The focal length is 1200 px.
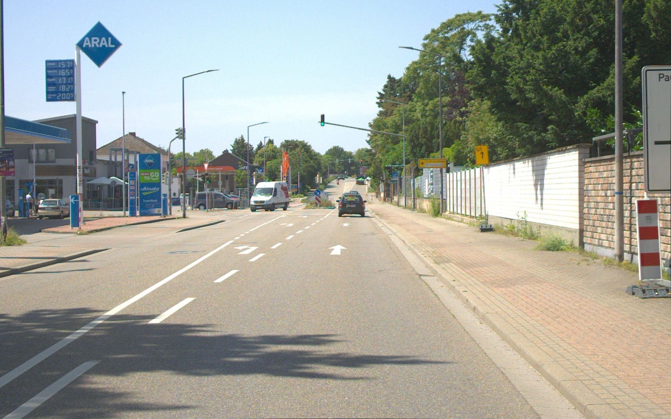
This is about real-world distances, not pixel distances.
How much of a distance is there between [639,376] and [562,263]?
13.7 m

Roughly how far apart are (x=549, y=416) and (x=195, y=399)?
8.28ft

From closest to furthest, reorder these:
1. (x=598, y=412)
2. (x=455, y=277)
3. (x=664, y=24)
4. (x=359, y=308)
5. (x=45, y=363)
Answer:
(x=598, y=412) < (x=45, y=363) < (x=359, y=308) < (x=455, y=277) < (x=664, y=24)

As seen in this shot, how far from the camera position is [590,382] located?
9.06m

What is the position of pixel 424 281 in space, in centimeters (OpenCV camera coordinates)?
(157, 131, 2065)

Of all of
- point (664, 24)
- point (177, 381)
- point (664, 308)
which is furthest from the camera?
point (664, 24)

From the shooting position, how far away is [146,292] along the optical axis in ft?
59.8

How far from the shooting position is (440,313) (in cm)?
1509

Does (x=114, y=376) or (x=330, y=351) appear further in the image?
(x=330, y=351)

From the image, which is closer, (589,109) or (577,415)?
(577,415)

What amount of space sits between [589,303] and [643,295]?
0.81 metres

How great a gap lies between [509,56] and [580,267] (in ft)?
33.8

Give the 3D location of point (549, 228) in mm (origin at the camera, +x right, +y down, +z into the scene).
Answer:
(5608, 612, 31075)

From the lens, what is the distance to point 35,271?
2438 centimetres

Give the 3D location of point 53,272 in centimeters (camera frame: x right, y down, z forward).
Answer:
(-567, 137, 2432)

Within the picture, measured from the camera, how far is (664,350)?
1065cm

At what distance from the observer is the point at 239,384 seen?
30.8 feet

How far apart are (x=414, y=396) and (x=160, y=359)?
2798 millimetres

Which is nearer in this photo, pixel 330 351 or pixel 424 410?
pixel 424 410

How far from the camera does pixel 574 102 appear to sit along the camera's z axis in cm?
2802

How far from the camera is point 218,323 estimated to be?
13506mm

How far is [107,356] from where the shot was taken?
35.7ft

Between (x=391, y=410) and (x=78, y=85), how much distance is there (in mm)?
47540
